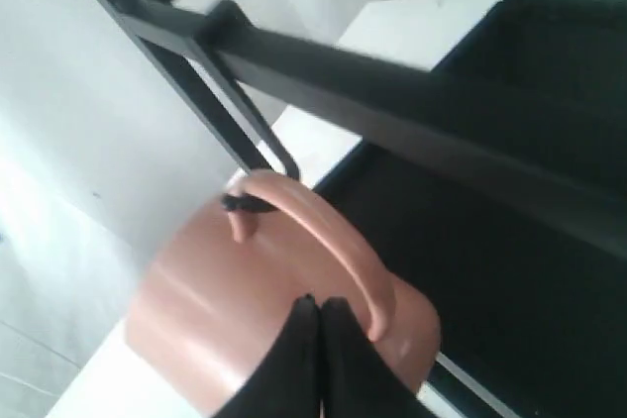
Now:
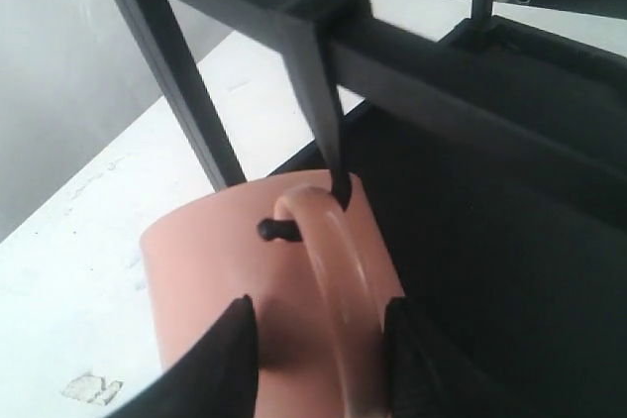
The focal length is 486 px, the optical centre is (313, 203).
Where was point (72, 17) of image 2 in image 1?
hidden
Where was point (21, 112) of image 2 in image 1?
[152, 168]
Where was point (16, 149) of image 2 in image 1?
[151, 199]
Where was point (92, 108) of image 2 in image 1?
[207, 156]
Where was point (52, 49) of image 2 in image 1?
[168, 112]
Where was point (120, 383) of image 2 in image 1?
hidden
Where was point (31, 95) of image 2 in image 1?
[157, 153]
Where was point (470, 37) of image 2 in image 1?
[505, 18]
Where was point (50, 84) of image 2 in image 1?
[171, 142]
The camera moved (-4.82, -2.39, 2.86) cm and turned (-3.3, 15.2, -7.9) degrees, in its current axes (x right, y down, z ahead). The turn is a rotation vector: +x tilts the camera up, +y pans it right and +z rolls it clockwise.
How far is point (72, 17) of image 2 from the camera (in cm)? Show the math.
In image 1: hidden, so can't triangulate
Depth by eye ≈ 58.8 cm
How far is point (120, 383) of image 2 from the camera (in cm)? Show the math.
In image 1: hidden, so can't triangulate
Depth by eye ≈ 40.6 cm
